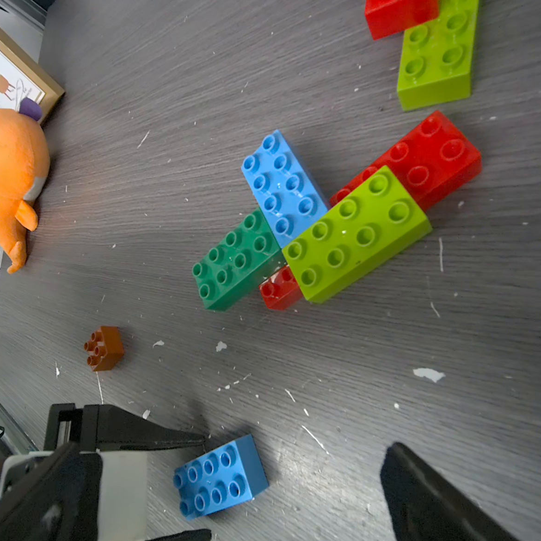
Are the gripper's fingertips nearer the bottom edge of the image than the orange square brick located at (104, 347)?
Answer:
yes
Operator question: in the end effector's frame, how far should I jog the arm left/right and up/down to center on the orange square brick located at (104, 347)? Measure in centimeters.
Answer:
left: 13.5 centimetres, down: 10.8 centimetres
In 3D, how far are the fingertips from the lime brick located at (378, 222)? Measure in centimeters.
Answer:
11.2 centimetres
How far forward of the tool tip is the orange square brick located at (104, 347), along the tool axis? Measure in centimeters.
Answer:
18.6 centimetres
